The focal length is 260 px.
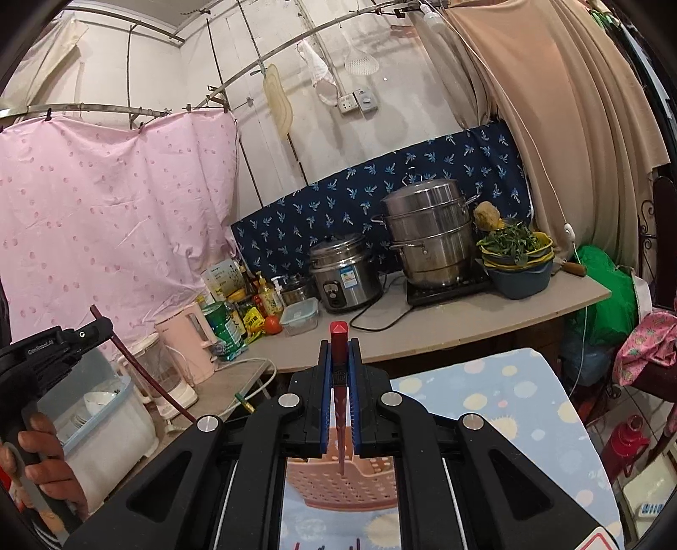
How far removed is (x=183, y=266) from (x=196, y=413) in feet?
2.232

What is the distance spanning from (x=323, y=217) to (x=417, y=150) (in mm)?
515

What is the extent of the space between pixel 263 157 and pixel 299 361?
106.0cm

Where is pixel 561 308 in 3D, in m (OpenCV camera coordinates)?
(0.564, 0.061, 0.489)

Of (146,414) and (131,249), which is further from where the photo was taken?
(131,249)

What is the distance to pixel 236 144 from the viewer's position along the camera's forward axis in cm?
121.7

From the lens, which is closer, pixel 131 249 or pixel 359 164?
pixel 131 249

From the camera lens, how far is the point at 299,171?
121.9 centimetres

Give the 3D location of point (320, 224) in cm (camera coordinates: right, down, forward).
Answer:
(-9.3, -27.4, 118.1)

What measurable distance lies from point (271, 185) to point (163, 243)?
0.637 metres

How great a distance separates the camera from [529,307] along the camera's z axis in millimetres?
562

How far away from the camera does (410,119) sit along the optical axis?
1.012 metres

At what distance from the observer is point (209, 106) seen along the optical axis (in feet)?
3.448

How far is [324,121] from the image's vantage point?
1.101m

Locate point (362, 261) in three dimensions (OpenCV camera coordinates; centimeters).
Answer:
(7.9, -8.1, 94.0)

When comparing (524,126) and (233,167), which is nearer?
(524,126)

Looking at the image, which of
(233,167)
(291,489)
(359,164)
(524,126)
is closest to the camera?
(291,489)

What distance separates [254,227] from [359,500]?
1249 millimetres

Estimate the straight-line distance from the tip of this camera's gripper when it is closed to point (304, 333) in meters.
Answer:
0.832

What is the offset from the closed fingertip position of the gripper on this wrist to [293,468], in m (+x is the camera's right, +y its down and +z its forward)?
(-0.061, 0.200, 0.143)

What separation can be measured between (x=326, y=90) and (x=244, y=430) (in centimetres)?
112.7

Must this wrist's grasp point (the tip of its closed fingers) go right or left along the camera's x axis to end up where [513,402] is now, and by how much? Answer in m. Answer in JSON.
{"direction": "right", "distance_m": 0.312}

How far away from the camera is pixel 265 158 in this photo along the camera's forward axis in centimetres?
122.9

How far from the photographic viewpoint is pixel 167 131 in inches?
34.37

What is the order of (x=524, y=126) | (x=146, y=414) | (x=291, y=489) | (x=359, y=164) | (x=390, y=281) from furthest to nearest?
(x=390, y=281) > (x=359, y=164) > (x=524, y=126) > (x=146, y=414) > (x=291, y=489)

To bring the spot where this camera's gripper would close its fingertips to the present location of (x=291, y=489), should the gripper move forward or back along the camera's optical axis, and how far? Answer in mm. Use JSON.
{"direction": "forward", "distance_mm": 229}

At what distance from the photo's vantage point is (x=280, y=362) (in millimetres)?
783
